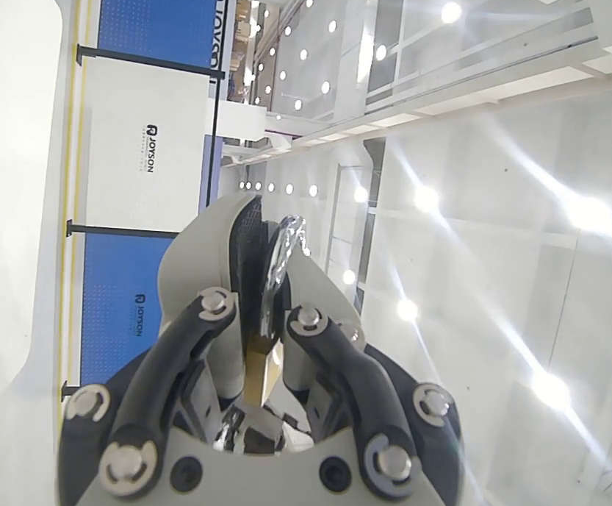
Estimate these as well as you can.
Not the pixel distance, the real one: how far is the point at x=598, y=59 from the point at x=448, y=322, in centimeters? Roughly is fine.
545 centimeters
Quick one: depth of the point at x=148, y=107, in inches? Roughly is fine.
104 inches
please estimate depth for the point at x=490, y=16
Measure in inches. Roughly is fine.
249 inches
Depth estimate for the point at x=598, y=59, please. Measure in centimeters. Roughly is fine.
451 centimeters
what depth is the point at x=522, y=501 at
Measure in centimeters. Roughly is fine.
672 centimeters
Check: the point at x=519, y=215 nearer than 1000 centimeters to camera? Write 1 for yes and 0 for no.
1
